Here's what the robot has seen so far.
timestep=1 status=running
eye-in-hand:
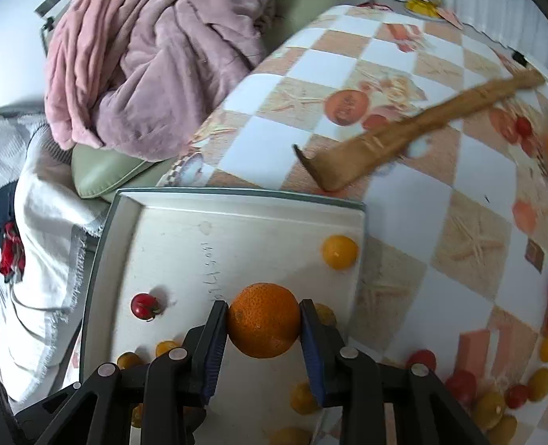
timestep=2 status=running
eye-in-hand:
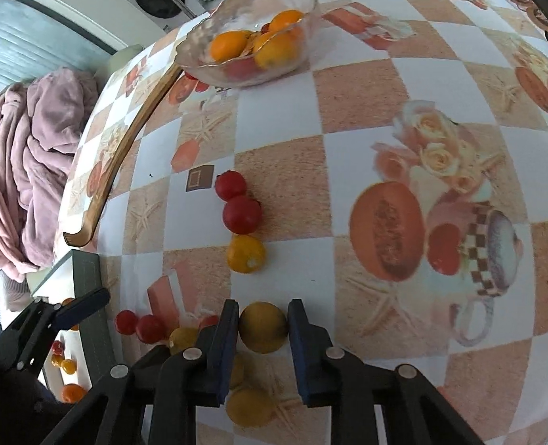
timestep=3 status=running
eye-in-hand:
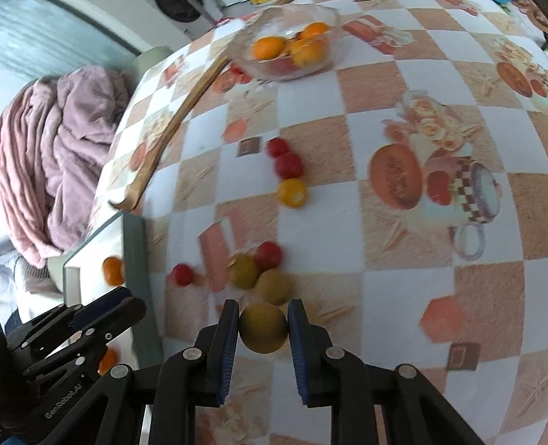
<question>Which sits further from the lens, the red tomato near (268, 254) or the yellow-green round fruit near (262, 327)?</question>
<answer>the red tomato</answer>
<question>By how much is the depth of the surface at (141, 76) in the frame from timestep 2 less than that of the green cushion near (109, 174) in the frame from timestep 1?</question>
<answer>21.3 cm</answer>
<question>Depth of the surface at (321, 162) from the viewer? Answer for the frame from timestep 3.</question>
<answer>about 18.8 cm</answer>
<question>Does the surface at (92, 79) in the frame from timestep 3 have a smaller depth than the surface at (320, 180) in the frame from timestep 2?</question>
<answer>no</answer>
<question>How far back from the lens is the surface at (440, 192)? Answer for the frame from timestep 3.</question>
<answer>about 14.1 cm</answer>
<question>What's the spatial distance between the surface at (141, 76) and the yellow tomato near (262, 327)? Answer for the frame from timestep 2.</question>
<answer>about 39.1 cm</answer>
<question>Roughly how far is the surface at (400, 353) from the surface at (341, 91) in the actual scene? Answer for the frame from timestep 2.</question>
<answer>about 16.5 cm</answer>
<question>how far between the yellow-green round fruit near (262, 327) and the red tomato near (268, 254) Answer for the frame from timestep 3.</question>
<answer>about 6.8 cm</answer>
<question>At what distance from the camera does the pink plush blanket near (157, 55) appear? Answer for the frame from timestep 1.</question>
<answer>about 35.6 cm</answer>
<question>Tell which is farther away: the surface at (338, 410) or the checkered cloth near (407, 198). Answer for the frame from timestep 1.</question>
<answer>the checkered cloth near (407, 198)</answer>
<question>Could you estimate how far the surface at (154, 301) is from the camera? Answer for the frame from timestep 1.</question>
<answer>about 16.8 cm</answer>
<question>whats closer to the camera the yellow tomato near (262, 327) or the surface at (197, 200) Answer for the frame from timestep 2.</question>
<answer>the yellow tomato near (262, 327)</answer>
